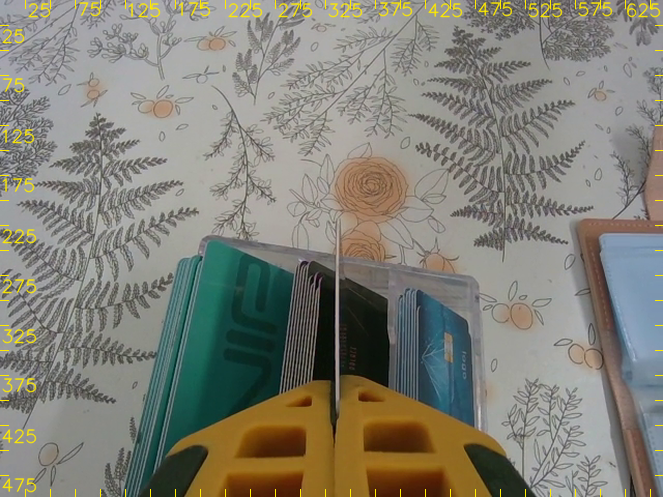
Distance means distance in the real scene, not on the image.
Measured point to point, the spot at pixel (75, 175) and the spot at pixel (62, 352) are nine centimetres apart.
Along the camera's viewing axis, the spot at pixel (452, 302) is seventeen centimetres out.
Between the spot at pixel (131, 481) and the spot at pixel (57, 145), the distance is twenty centimetres.
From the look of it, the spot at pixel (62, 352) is eighteen centimetres from the camera.
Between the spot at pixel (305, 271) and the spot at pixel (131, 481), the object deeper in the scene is the spot at pixel (305, 271).
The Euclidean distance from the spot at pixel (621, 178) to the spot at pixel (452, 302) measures fourteen centimetres.
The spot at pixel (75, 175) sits twenty-two centimetres from the camera.
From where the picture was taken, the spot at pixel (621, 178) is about twenty-three centimetres away.
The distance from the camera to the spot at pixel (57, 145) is twenty-two centimetres.
